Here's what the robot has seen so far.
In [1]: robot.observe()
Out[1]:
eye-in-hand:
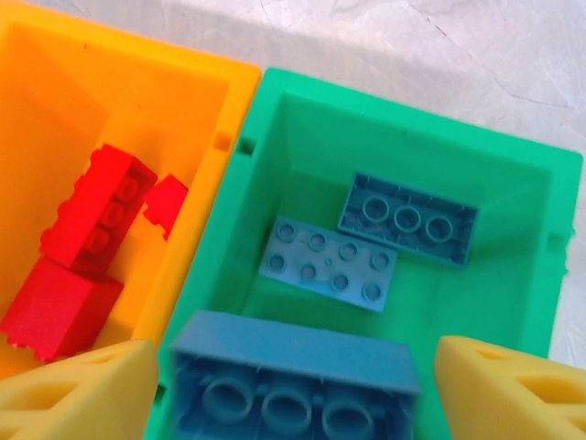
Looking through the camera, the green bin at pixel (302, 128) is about 156 millimetres away.
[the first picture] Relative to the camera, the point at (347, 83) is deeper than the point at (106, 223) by 37 millimetres.
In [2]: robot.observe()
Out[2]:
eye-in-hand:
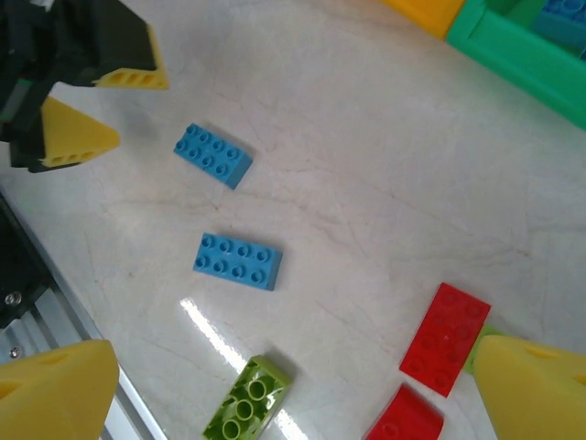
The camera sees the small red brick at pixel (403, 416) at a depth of 221 millimetres.
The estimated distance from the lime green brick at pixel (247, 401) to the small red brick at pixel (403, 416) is 102 millimetres.
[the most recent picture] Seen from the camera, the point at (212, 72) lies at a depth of 353 millimetres.
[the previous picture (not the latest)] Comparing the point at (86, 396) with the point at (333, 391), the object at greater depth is the point at (333, 391).
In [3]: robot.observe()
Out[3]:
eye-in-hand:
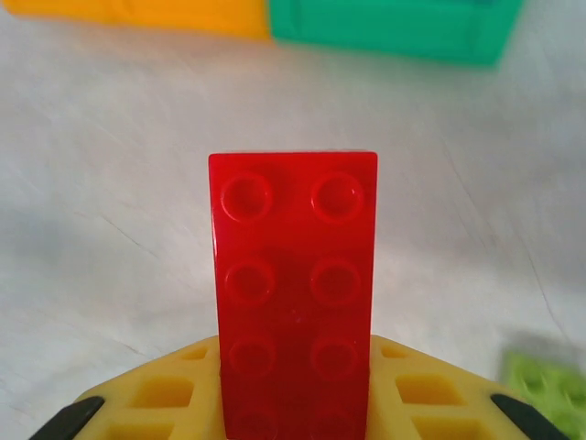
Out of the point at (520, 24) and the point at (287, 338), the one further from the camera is the point at (520, 24).
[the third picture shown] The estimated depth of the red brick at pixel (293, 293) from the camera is 66 millimetres.
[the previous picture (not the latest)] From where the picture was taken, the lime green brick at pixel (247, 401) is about 245 millimetres away.
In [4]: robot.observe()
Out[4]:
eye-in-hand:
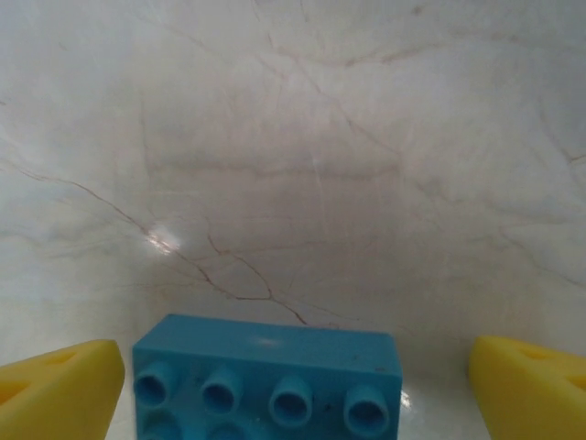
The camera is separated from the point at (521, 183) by 85 millimetres.
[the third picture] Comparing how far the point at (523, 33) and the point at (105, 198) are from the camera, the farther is the point at (105, 198).
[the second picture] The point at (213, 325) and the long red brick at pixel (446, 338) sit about 172 millimetres from each other.
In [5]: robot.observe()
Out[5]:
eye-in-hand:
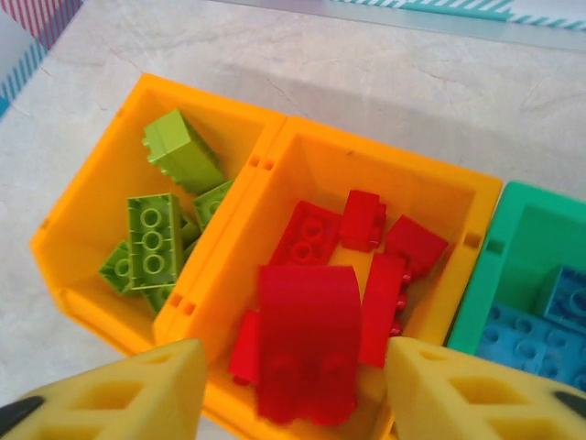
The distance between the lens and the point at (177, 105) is 250 millimetres.
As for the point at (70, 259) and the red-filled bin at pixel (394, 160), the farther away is the point at (70, 259).
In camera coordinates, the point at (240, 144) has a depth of 265 millimetres.
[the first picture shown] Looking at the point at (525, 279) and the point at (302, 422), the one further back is the point at (525, 279).
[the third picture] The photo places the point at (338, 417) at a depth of 70 millimetres.
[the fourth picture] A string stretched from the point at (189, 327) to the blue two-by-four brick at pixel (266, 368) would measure 26 millimetres.
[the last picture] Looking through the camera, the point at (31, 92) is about 408 millimetres away.
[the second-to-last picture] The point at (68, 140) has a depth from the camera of 100 millimetres.
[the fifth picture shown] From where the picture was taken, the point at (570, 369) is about 183 millimetres away.
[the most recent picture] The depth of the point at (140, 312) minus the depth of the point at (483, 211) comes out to 98 millimetres.
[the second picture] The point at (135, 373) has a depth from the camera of 296 millimetres.
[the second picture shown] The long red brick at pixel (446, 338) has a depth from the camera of 223 millimetres.
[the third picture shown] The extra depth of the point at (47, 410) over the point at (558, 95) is 85 millimetres.
